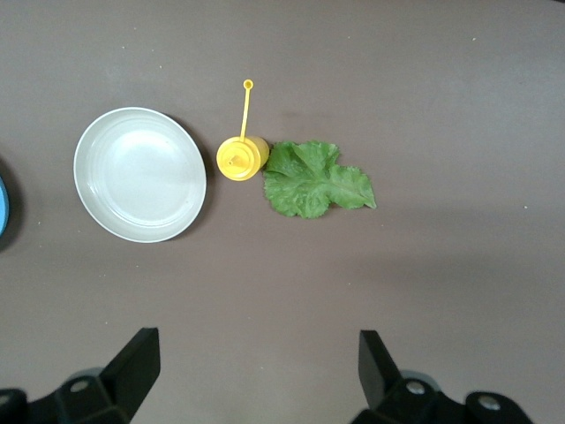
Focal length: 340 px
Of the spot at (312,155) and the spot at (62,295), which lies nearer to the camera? The spot at (312,155), by the look of it.
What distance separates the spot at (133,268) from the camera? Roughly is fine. Looks like 56 cm.
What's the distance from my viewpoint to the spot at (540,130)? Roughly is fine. That's 47 cm.
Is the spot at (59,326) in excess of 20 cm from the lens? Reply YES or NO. YES
